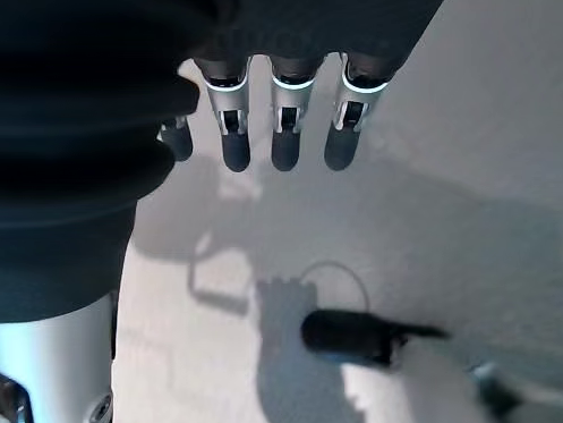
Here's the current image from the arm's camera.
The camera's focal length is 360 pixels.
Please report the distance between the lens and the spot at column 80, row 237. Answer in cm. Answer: 6.6 centimetres
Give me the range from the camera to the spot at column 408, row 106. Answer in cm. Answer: 55.7 centimetres
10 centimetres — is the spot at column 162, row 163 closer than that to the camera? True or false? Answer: True
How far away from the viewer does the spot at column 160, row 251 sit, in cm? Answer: 52.8 centimetres
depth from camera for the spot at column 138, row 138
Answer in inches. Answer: 2.4 inches
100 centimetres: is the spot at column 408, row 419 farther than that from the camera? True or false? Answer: False
